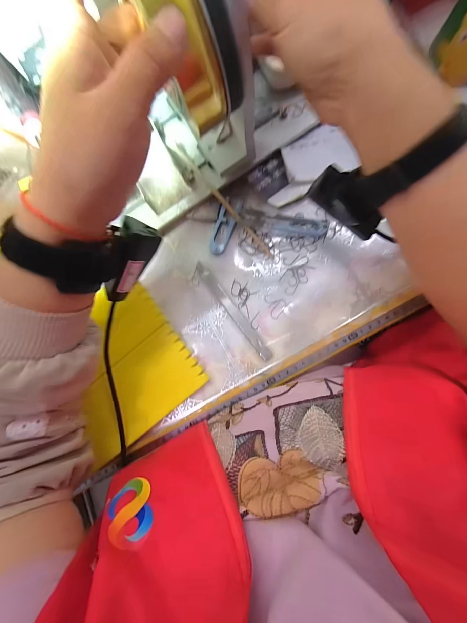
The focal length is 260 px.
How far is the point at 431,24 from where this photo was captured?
0.294 metres

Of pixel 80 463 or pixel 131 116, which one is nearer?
pixel 131 116

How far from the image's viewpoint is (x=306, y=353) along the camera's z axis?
0.938 ft

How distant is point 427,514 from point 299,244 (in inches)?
9.53

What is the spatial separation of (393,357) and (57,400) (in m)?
0.375

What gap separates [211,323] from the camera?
0.988 feet

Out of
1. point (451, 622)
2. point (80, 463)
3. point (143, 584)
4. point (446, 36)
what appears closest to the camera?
point (451, 622)

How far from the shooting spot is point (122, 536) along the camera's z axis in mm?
181

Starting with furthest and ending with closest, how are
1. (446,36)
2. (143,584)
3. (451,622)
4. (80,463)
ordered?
(446,36), (80,463), (143,584), (451,622)

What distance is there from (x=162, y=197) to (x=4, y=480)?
291mm

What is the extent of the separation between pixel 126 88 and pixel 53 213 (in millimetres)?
74

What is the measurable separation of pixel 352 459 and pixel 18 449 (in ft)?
0.799

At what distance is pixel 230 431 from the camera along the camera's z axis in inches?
9.33

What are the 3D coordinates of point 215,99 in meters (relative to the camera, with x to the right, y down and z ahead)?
(-0.012, -0.143, 0.176)

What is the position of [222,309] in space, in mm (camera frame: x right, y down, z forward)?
(-13, -2, 301)

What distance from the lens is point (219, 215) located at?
0.302 m

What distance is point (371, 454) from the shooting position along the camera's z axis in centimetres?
17.0

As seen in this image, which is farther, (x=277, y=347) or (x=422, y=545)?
(x=277, y=347)

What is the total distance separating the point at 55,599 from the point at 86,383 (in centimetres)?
13.3

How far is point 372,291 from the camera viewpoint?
11.03 inches

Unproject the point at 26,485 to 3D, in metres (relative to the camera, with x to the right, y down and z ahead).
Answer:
(-0.152, 0.128, 0.191)

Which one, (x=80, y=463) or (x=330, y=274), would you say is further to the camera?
(x=330, y=274)

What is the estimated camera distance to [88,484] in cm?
31.4
